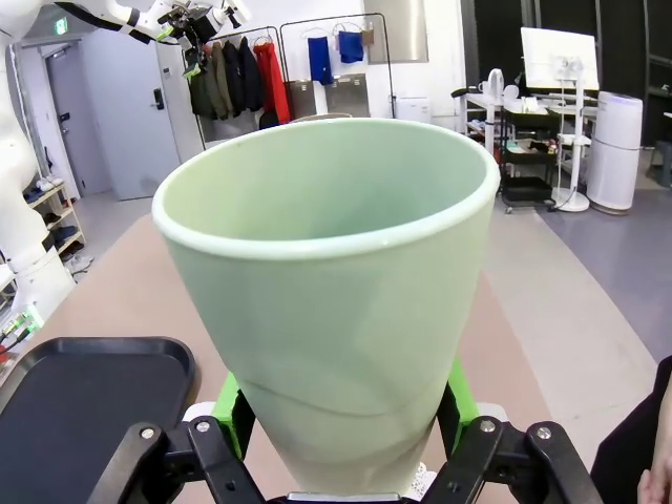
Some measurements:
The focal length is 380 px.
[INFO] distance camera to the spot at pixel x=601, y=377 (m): 1.16
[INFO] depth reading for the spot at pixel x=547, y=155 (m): 2.20
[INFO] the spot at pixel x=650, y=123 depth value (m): 3.16
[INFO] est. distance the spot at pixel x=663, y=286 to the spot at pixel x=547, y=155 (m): 1.15
